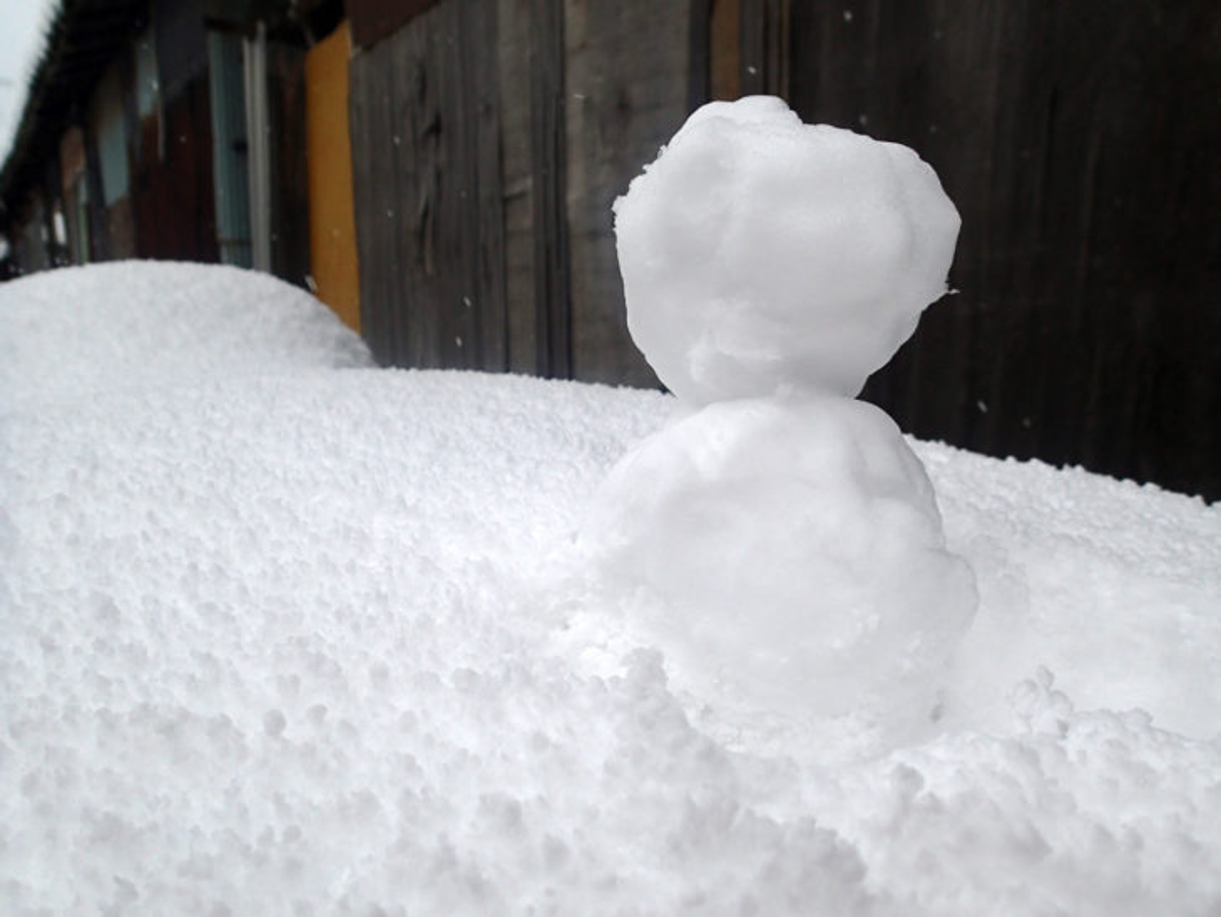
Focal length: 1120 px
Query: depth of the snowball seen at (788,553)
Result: approximately 30.0 cm
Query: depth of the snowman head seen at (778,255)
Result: approximately 31.0 cm
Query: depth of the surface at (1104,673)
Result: approximately 31.1 cm
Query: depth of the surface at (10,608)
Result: approximately 32.9 cm
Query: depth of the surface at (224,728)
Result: approximately 27.5 cm
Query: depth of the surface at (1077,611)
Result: approximately 33.5 cm
